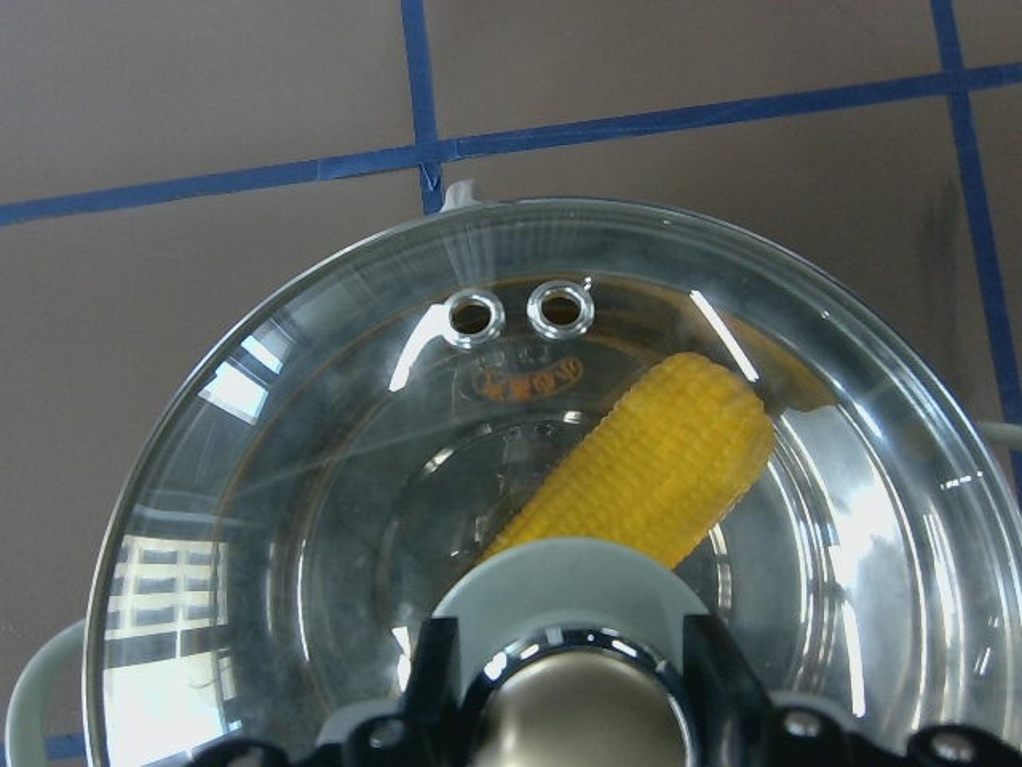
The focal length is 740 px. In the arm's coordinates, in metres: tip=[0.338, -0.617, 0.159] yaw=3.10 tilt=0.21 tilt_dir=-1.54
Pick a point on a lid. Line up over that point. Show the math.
Lid: at (331, 467)
Where the gripper would land: (570, 656)
Offset right in the image ~ -0.078 m
Offset up in the image ~ 0.043 m
Image right, in the arm's axes = (cos(yaw), sin(yaw)) = (cos(3.10), sin(3.10)) = (-0.999, 0.042)
Image up, in the arm's axes = (-sin(yaw), cos(yaw)) = (-0.042, -0.999)
Move = offset right * image right + offset up * image up = -0.078 * (-0.999, 0.042) + 0.043 * (-0.042, -0.999) = (0.076, -0.046) m
Target = tip + move = (0.338, -0.617) + (0.076, -0.046) = (0.414, -0.663) m
Distance to move = sqrt(0.076**2 + (-0.046)**2) = 0.089 m
Already lined up (within 0.02 m)? 0.089 >= 0.02, so no
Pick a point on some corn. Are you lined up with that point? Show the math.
Corn: at (682, 443)
Where the gripper would land: (570, 656)
Offset right in the image ~ 0.040 m
Offset up in the image ~ 0.048 m
Image right, in the arm's axes = (cos(yaw), sin(yaw)) = (cos(3.10), sin(3.10)) = (-0.999, 0.042)
Image up, in the arm's axes = (-sin(yaw), cos(yaw)) = (-0.042, -0.999)
Move = offset right * image right + offset up * image up = 0.040 * (-0.999, 0.042) + 0.048 * (-0.042, -0.999) = (-0.042, -0.046) m
Target = tip + move = (0.338, -0.617) + (-0.042, -0.046) = (0.296, -0.663) m
Distance to move = sqrt((-0.042)**2 + (-0.046)**2) = 0.062 m
Lined up (within 0.02 m)? 0.062 >= 0.02, so no
